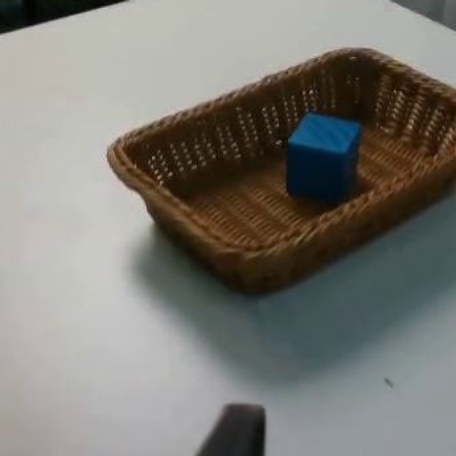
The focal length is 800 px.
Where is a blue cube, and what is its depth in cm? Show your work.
Location: (323, 144)
Edges: (318, 200), (326, 116)
Apparent span = √((326 − 318)² + (200 − 116)²) = 84 px
Actual span ≈ 7.1 cm
Distance = focal length × actual span / apparent span = 800 × 7.1 / 84 = 67.6 cm
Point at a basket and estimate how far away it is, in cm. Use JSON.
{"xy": [206, 167], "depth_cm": 69.8}
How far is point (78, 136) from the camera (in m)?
0.765
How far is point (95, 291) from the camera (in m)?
0.600
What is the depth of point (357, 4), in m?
1.026
